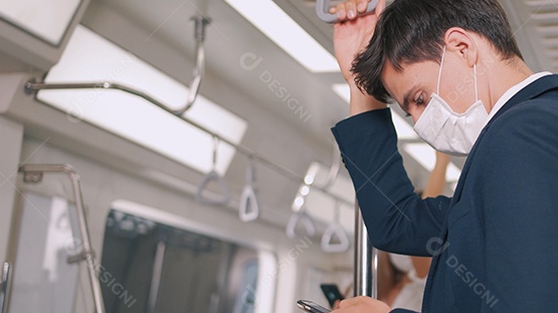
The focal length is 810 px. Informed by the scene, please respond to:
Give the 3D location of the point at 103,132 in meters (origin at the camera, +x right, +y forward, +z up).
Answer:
(-0.77, 3.69, 0.10)

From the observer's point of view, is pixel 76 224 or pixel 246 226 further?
pixel 246 226

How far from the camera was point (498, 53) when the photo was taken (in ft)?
3.92

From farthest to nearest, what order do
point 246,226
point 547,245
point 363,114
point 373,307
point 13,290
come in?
1. point 246,226
2. point 13,290
3. point 363,114
4. point 373,307
5. point 547,245

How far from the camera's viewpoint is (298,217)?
4.28m

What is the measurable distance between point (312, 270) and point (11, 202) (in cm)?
342

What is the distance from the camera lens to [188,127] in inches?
172

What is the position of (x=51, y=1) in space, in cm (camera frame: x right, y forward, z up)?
(-76, 284, 52)

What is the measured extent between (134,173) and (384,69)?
10.1ft

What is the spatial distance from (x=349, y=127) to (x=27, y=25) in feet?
5.54

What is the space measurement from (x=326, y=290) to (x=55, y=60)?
130 centimetres

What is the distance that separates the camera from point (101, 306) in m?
2.88

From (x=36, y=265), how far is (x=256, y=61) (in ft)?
4.31

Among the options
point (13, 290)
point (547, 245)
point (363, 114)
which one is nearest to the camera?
point (547, 245)

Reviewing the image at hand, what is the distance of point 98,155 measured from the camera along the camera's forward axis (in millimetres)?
3839

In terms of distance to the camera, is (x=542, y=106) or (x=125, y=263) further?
(x=125, y=263)

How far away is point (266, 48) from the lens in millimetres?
3589

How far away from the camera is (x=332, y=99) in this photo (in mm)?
4177

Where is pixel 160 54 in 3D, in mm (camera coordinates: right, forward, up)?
(-527, 3745, 458)

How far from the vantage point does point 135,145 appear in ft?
12.9

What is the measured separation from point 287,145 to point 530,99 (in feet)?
13.4

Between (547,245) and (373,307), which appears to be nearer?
(547,245)

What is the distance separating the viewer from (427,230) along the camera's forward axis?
1.39m
